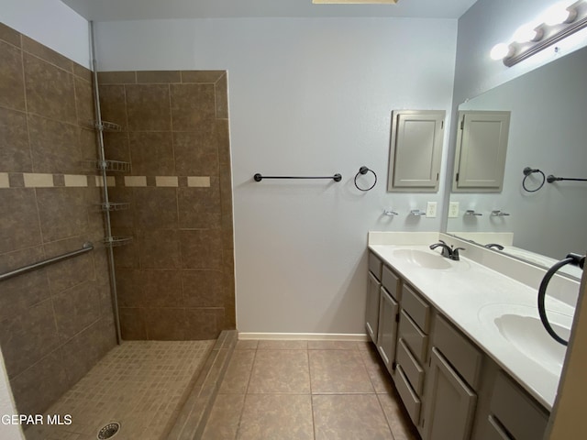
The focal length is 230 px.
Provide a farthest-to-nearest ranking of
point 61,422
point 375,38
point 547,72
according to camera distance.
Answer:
point 375,38
point 61,422
point 547,72

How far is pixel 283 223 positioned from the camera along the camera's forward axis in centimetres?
189

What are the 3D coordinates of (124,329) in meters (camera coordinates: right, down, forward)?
(-1.45, 0.94, 1.97)

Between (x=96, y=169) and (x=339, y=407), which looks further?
(x=96, y=169)

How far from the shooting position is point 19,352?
4.12 feet

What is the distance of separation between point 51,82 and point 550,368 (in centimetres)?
282

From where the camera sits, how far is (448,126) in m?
1.77

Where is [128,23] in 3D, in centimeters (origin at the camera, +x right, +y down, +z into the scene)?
(-122, -145, 169)

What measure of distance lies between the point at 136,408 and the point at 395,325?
169 centimetres

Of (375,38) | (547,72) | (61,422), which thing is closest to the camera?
(547,72)

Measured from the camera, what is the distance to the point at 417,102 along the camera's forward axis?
1.76 m

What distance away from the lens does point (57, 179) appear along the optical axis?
1465mm

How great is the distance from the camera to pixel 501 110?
4.49ft

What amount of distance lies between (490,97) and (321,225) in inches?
54.0

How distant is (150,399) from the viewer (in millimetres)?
1485

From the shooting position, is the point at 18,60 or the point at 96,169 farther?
the point at 96,169

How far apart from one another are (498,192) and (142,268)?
2.63 meters

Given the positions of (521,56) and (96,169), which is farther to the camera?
(96,169)

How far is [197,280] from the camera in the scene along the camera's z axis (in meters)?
1.93

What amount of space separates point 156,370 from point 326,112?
7.66ft

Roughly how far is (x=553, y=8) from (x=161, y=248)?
9.02ft

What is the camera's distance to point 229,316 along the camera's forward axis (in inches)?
77.9

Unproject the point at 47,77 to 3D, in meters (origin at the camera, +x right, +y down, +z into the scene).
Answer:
(-1.50, -0.87, 1.40)
